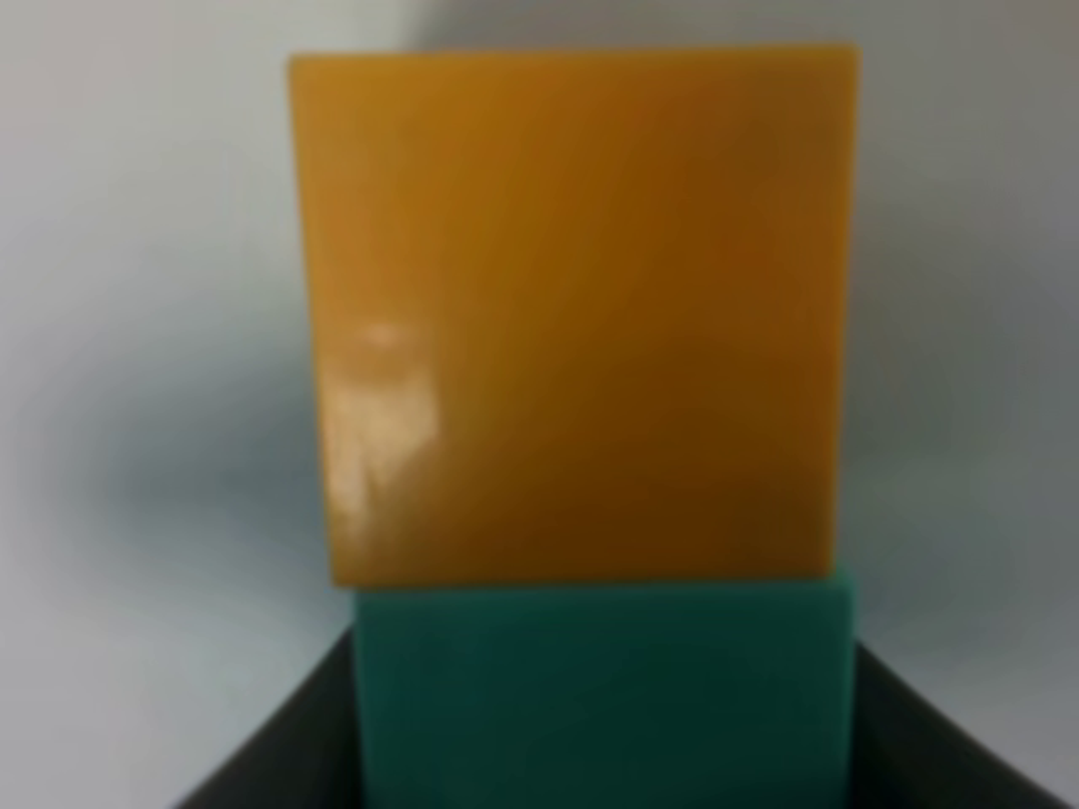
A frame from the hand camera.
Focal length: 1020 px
**Not the length, the width: how wide is the orange block located at (579, 253) in cm?**
4.5cm

**How far is it from the green block located at (612, 695) over to the orange block located at (579, 253) in cm?**
4.0cm

**What's the camera depth reading for the orange block located at (579, 253) in cm?**
8.6cm

